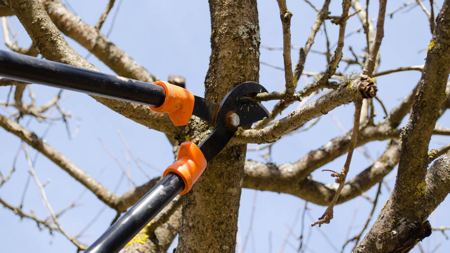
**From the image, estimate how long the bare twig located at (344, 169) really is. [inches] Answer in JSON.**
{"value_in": 7.2}

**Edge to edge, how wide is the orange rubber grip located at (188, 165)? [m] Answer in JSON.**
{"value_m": 0.055}

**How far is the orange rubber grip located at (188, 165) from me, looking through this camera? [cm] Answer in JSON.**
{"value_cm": 89.5}

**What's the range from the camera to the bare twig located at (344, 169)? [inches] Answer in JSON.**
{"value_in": 31.8}

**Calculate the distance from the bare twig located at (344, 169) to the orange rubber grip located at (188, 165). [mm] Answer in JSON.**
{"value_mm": 240}

